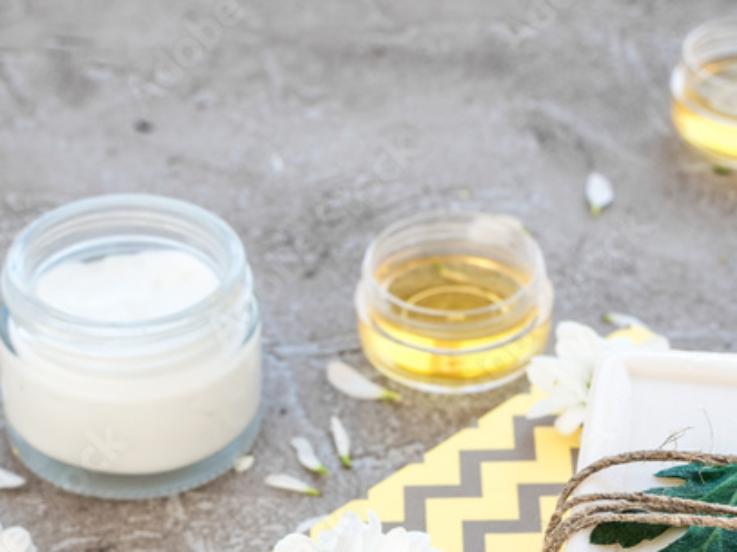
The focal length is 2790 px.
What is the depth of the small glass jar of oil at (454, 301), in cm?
71.6
